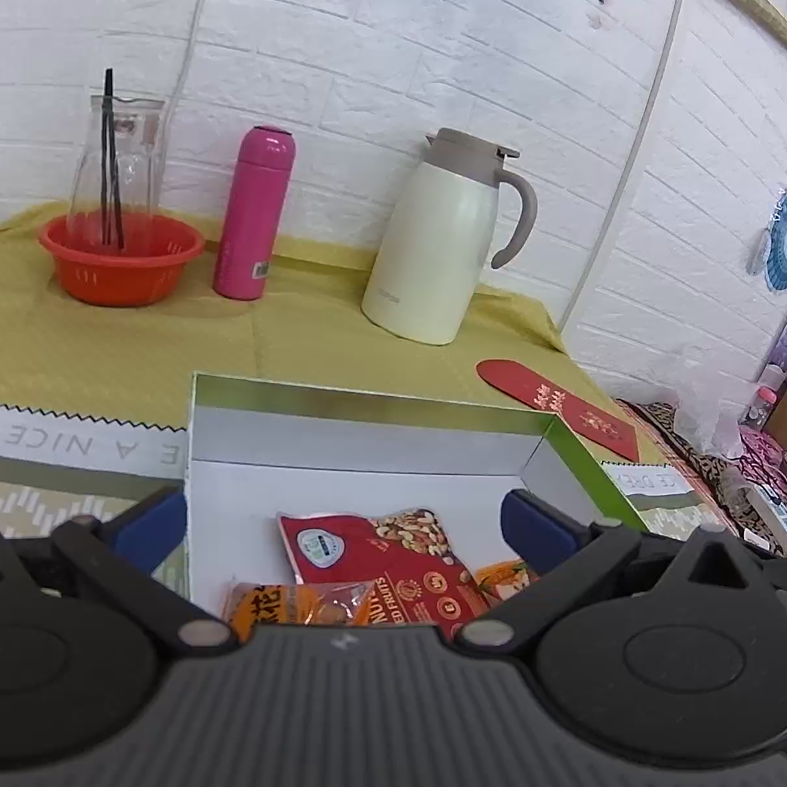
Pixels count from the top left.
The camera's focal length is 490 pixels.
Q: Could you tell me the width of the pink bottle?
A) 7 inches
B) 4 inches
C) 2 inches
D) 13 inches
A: C
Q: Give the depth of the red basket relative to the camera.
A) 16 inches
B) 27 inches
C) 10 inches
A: A
